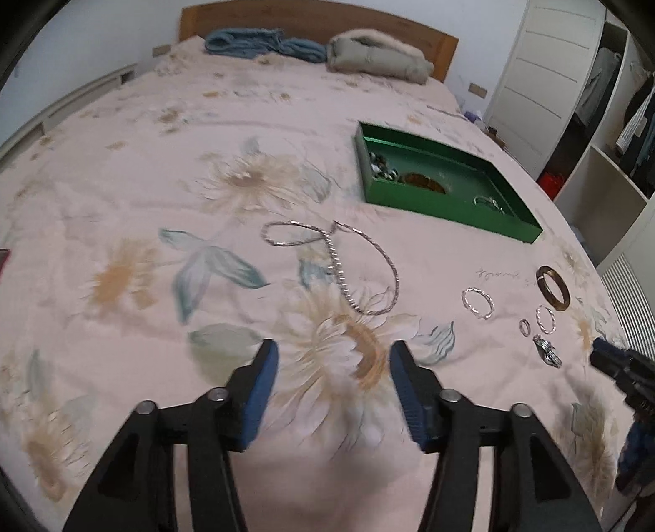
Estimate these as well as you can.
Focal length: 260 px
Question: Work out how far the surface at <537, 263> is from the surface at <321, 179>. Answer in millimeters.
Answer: 339

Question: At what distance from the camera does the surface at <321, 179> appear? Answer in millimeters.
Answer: 301

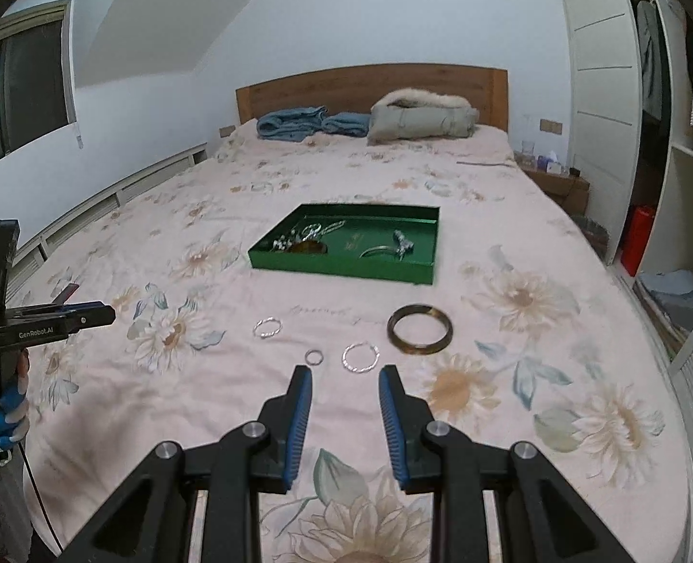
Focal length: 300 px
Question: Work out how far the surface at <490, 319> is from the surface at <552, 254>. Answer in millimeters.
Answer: 238

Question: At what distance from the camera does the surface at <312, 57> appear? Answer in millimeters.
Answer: 1535

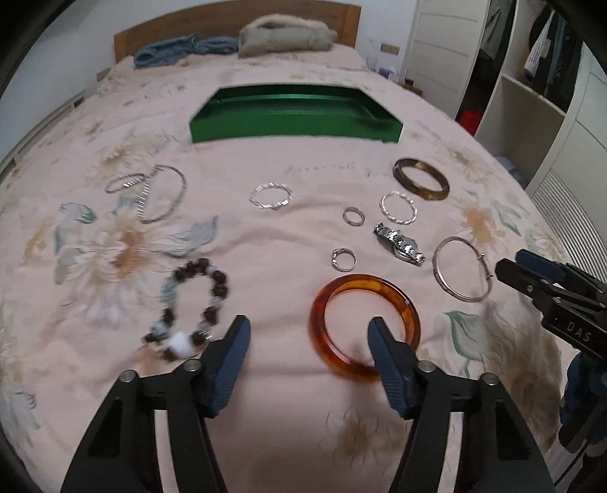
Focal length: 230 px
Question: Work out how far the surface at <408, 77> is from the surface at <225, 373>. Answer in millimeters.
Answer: 2142

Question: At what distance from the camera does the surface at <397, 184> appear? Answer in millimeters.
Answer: 239

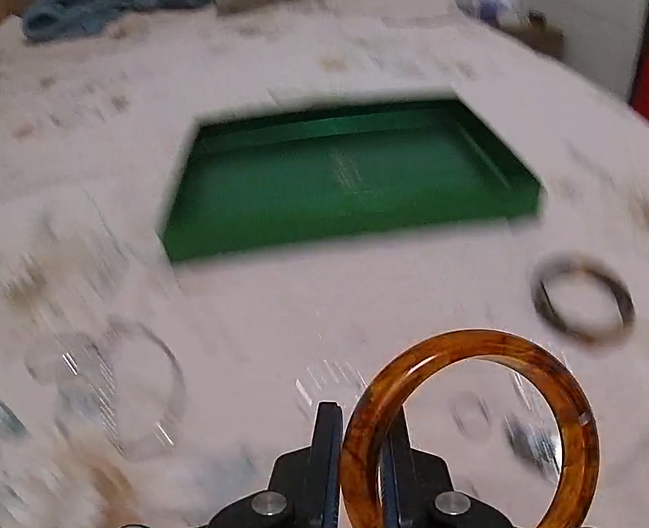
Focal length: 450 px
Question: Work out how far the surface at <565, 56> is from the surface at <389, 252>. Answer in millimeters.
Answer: 1660

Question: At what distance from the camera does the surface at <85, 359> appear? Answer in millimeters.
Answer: 267

